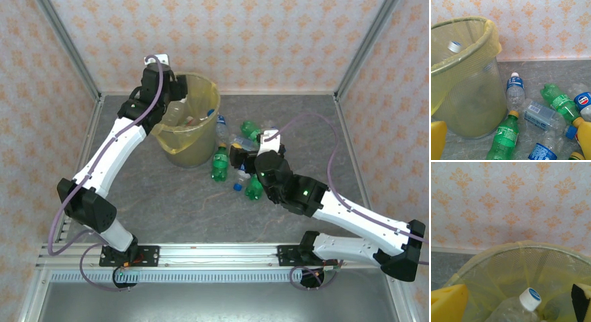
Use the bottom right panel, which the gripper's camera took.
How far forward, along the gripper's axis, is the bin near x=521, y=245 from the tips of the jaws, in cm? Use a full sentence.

The remaining forward travel before the fingers are even with the bin near x=521, y=245 is 11.7 cm.

